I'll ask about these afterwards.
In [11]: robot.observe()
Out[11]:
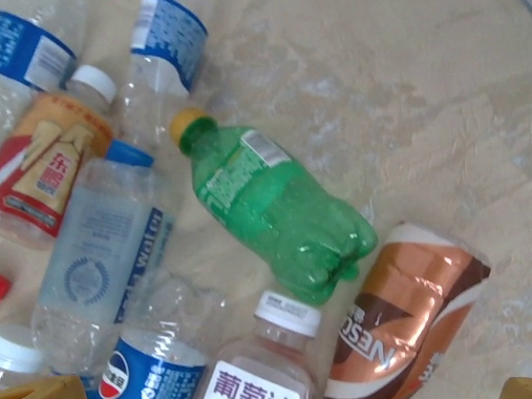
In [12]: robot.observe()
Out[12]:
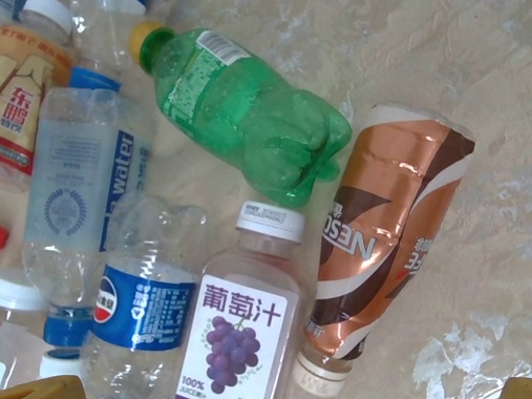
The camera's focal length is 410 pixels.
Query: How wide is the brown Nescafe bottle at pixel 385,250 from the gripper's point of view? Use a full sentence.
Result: Measured across, the brown Nescafe bottle at pixel 385,250 comes to 53 mm.
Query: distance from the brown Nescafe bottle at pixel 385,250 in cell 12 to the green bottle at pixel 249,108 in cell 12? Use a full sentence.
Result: The 3D distance between the brown Nescafe bottle at pixel 385,250 in cell 12 and the green bottle at pixel 249,108 in cell 12 comes to 101 mm.
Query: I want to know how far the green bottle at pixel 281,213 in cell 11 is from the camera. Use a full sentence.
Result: Relative to the camera, the green bottle at pixel 281,213 in cell 11 sits at a depth of 230 mm.
